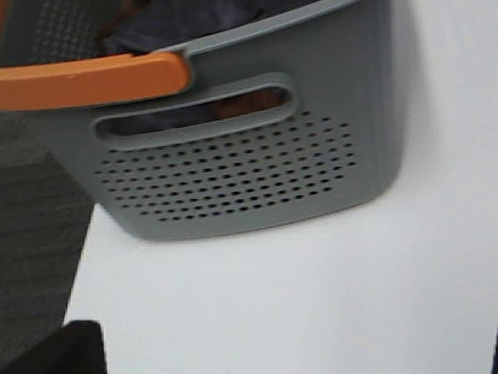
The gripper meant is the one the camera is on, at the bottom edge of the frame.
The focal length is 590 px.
Compared with the jaws, is the orange handle near (47, 72) on the left or the right?
=> left
As the gripper's camera sees it, which way, up or down, to aim at the orange handle near (47, 72)?
=> up
Along the approach axis, how far is the orange handle near (47, 72) ahead of the jaws (meters)?
=> 0.213
